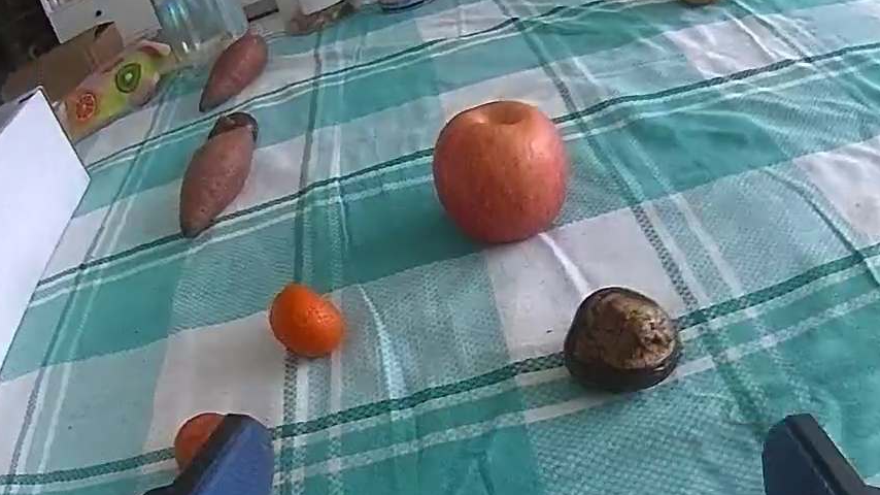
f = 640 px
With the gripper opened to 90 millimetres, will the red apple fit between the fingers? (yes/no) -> yes
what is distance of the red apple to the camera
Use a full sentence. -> The estimated depth of the red apple from the camera is 283 millimetres.
